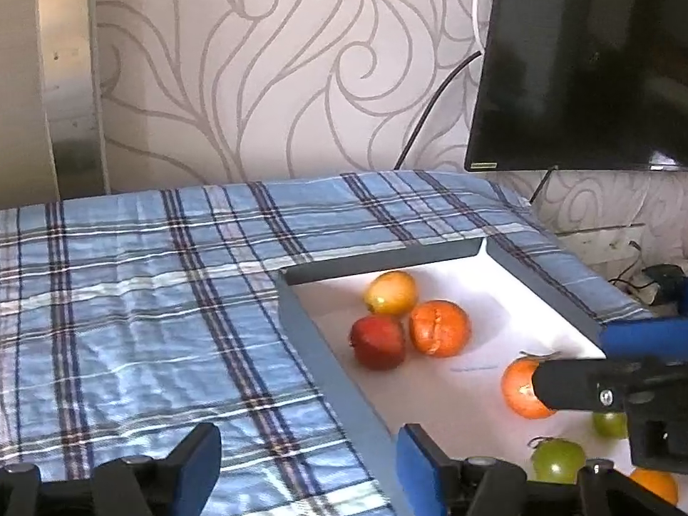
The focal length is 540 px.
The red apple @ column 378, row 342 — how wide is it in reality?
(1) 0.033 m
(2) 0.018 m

1

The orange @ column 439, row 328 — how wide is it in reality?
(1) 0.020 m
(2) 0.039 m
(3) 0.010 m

2

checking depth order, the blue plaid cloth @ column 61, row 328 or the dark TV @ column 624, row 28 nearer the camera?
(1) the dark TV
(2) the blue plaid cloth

2

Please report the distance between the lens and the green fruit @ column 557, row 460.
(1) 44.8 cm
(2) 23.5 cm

2

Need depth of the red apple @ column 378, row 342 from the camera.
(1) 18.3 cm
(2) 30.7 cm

2

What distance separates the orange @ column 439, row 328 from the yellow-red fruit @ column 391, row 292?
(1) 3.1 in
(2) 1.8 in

2

